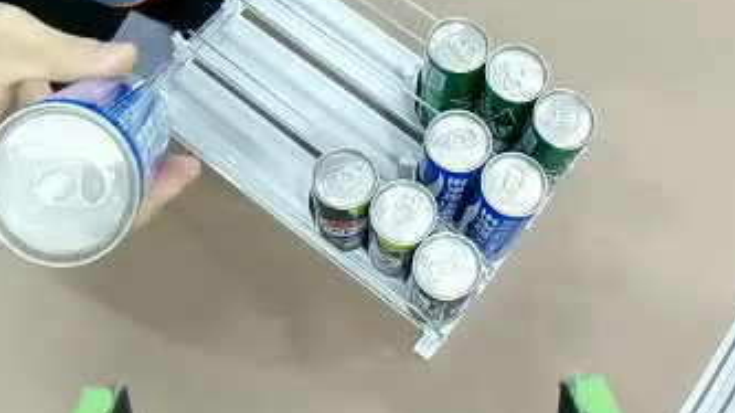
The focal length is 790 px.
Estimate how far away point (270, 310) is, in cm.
69.4
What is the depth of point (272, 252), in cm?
71.3
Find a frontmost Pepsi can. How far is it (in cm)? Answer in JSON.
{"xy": [513, 177], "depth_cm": 58.9}
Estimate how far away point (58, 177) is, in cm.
30.1
